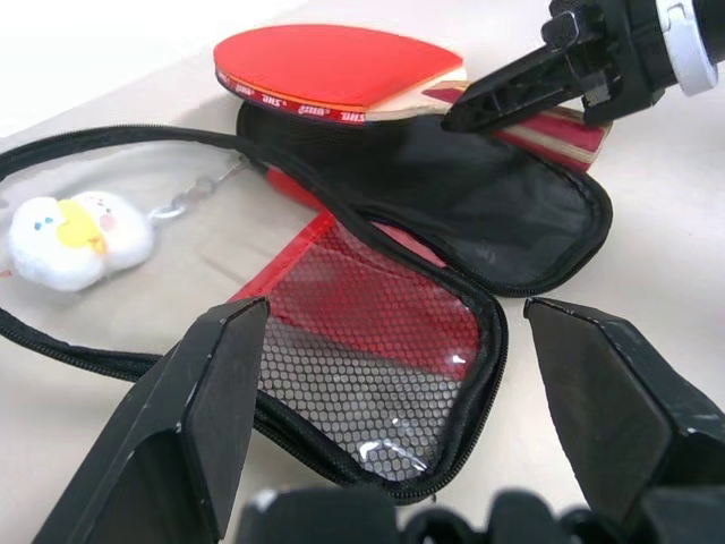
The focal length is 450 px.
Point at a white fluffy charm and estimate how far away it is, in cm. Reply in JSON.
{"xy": [82, 238], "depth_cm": 20.8}
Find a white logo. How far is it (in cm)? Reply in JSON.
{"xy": [354, 118], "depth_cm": 24.4}
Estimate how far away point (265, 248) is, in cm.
25.5
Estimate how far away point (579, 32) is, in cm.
17.9
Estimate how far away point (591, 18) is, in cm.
18.0
